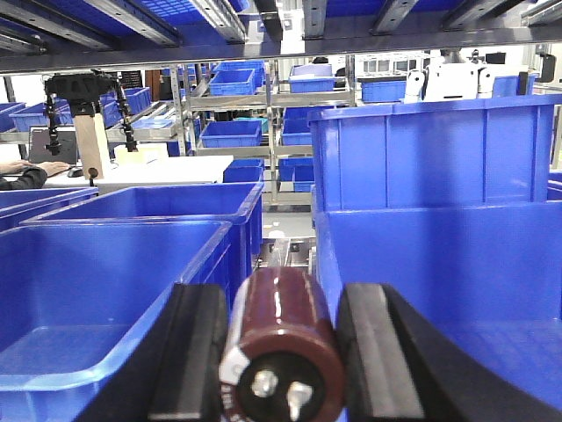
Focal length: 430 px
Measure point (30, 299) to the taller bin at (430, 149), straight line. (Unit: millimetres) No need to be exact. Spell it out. Six hundred fifteen millimetres
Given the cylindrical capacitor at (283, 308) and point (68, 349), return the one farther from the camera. Point (68, 349)
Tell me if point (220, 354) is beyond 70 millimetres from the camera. Yes
